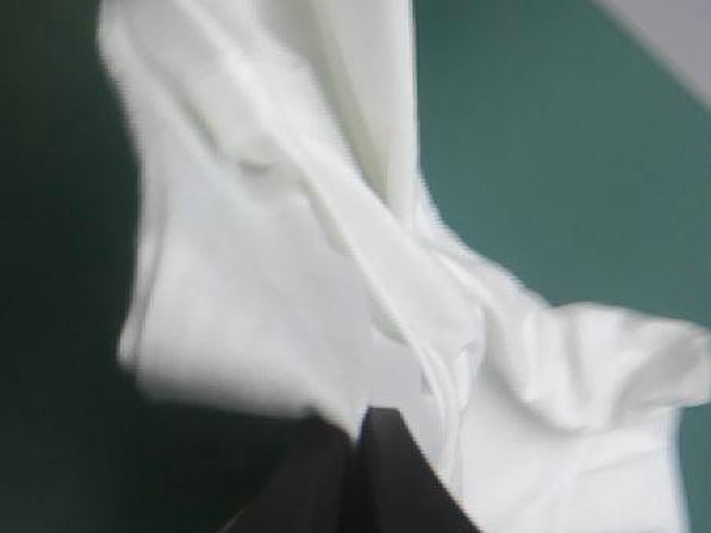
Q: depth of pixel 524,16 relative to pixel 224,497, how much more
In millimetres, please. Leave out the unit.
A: 177
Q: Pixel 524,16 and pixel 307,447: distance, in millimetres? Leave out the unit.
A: 533
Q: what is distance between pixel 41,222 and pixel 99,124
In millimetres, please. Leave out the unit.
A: 69
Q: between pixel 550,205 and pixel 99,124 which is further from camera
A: pixel 550,205
